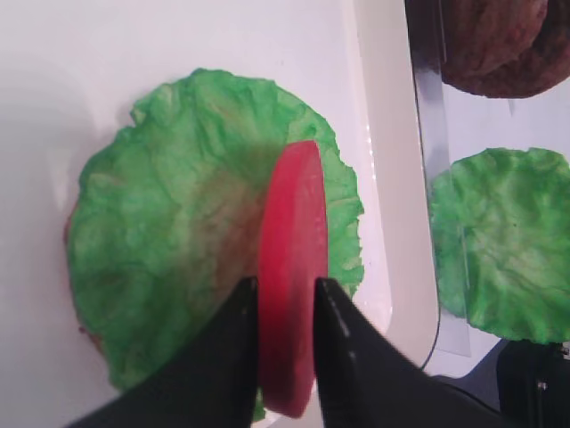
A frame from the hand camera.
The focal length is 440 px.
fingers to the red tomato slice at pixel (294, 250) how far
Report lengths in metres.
About 0.023 metres from the red tomato slice at pixel (294, 250).

